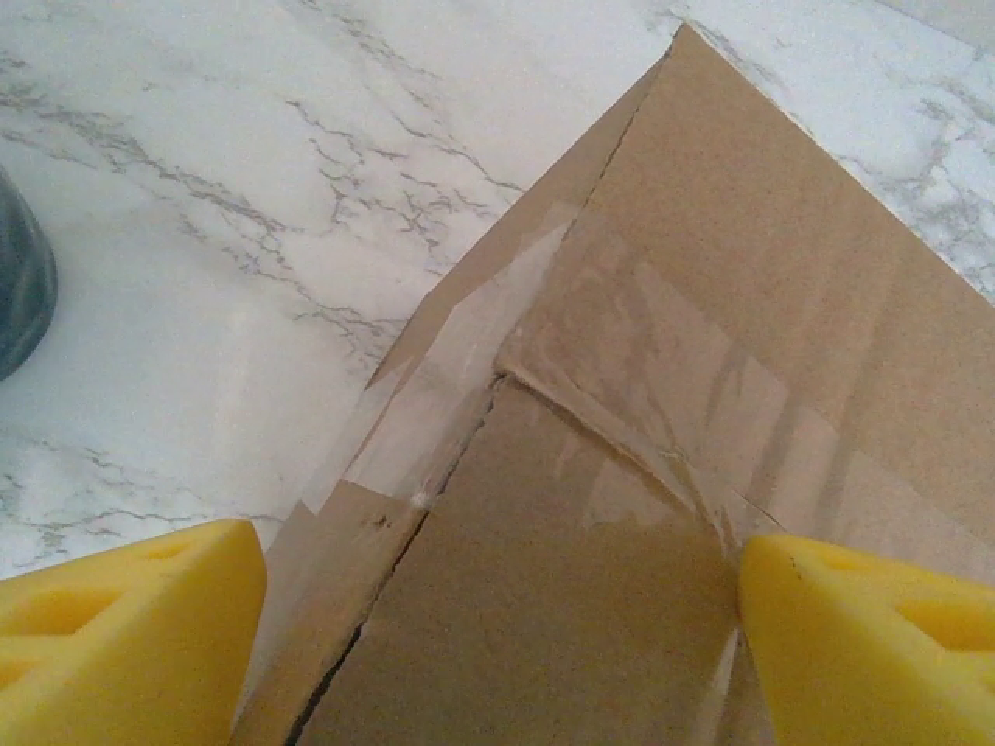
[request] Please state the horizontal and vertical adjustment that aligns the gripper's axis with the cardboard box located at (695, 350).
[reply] 2.8 cm to the right, 3.2 cm up
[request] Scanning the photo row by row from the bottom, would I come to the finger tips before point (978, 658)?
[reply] no
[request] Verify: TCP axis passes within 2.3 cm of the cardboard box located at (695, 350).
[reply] no
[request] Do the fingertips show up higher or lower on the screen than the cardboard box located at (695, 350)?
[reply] lower
